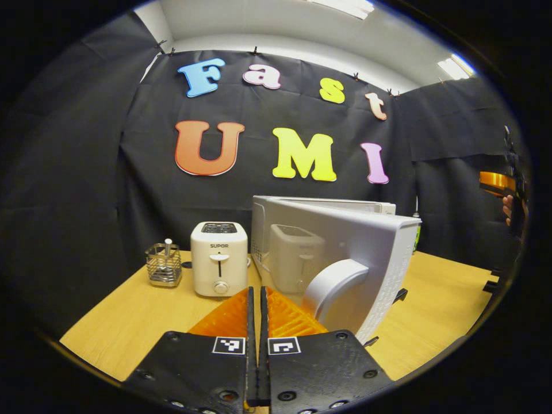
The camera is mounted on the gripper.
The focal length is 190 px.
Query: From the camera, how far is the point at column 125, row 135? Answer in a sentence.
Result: The point at column 125, row 135 has a depth from the camera of 21.3 inches.
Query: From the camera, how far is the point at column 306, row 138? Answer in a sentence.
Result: The point at column 306, row 138 has a depth from the camera of 33.8 inches.
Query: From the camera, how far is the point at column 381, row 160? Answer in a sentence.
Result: The point at column 381, row 160 has a depth from the camera of 37.7 inches.
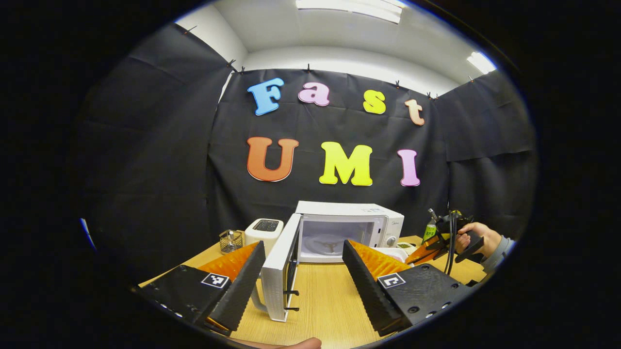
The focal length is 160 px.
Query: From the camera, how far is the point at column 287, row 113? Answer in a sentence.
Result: The point at column 287, row 113 has a depth from the camera of 36.0 inches.
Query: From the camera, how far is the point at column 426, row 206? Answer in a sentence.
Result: The point at column 426, row 206 has a depth from the camera of 33.3 inches.
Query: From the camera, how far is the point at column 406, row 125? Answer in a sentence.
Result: The point at column 406, row 125 has a depth from the camera of 36.0 inches.
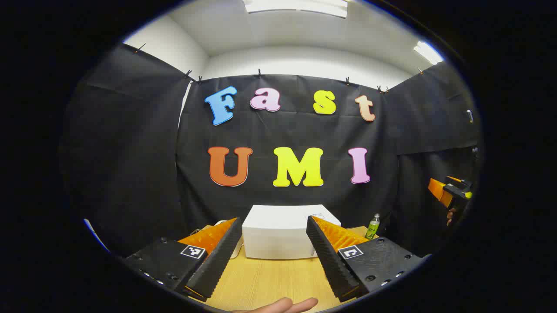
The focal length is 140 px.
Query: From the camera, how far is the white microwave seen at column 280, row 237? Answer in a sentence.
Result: The white microwave seen at column 280, row 237 has a depth from the camera of 17.6 inches.
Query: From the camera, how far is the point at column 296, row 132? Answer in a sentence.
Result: The point at column 296, row 132 has a depth from the camera of 36.0 inches.
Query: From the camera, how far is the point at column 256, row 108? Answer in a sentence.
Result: The point at column 256, row 108 has a depth from the camera of 36.4 inches.
